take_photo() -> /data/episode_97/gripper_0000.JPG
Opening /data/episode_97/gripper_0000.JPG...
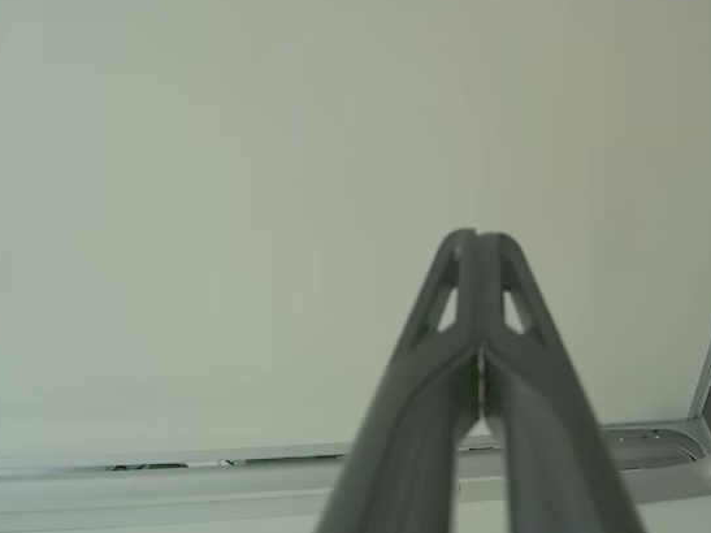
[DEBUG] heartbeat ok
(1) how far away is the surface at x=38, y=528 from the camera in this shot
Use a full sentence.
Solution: The estimated depth of the surface at x=38, y=528 from the camera is 88.1 cm.
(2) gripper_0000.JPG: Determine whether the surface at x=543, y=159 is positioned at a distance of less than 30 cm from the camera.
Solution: No.
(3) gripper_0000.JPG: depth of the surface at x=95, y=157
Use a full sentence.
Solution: Measured from the camera, the surface at x=95, y=157 is 70.4 cm away.
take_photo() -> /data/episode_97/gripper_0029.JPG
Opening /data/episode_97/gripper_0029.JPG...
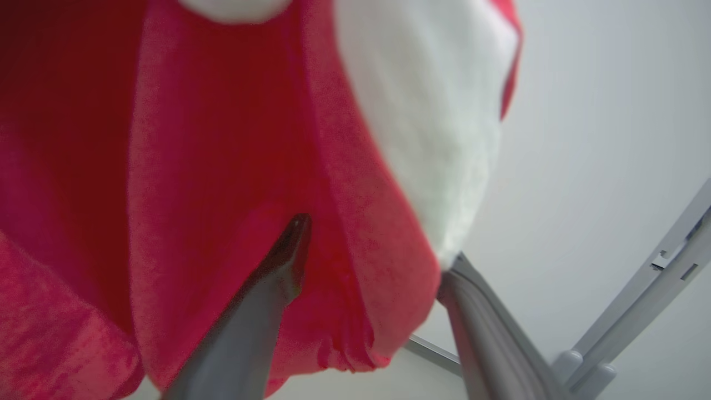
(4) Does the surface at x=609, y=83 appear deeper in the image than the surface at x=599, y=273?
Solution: No.
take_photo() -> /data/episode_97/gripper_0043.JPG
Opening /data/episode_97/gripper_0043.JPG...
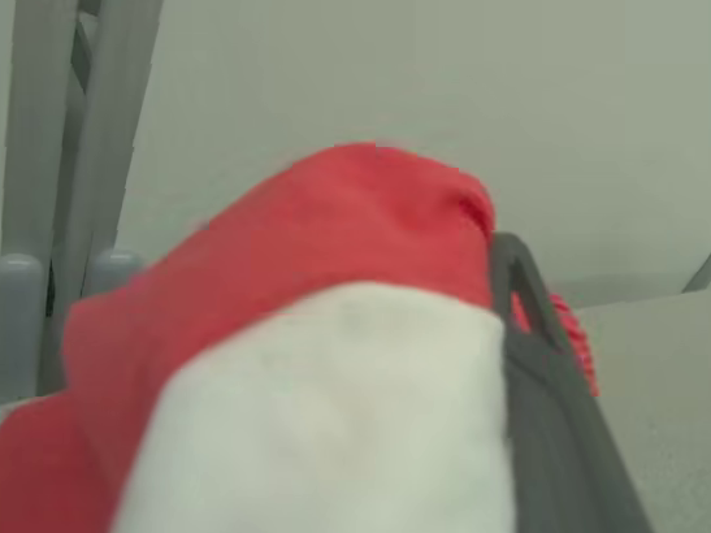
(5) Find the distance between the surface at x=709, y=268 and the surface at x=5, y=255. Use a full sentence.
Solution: distance from the surface at x=709, y=268 to the surface at x=5, y=255 is roughly 105.3 cm
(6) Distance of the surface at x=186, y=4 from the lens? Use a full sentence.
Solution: The z-distance from the camera to the surface at x=186, y=4 is 45.9 cm.
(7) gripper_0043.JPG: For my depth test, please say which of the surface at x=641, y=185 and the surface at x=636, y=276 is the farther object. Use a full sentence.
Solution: When the surface at x=641, y=185 and the surface at x=636, y=276 are compared by camera distance, the farther is the surface at x=636, y=276.
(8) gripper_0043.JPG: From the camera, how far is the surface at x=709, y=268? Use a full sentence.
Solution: The surface at x=709, y=268 is at a depth of 107.7 cm.
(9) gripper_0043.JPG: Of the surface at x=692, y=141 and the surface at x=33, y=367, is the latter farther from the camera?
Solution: No.
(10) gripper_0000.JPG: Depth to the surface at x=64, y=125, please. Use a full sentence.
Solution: As far as I can tell, the surface at x=64, y=125 is 68.3 cm from the camera.
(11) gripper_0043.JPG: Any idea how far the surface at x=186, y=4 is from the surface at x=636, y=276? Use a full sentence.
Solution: The real-world distance between the surface at x=186, y=4 and the surface at x=636, y=276 is approximately 81.3 cm.
